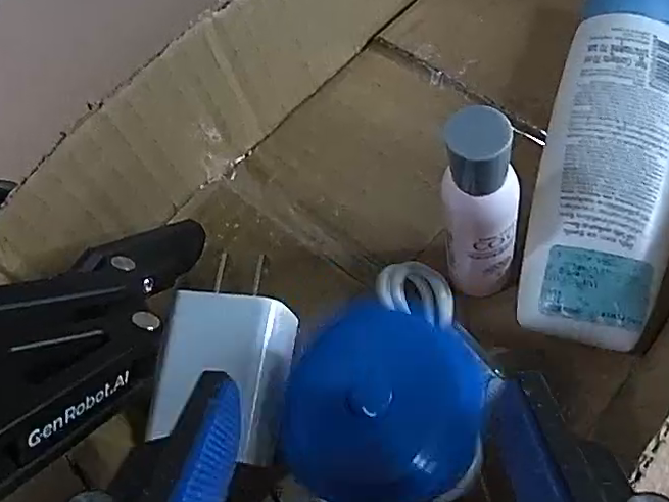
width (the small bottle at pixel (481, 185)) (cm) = 1.9
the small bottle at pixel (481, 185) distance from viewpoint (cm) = 14.5
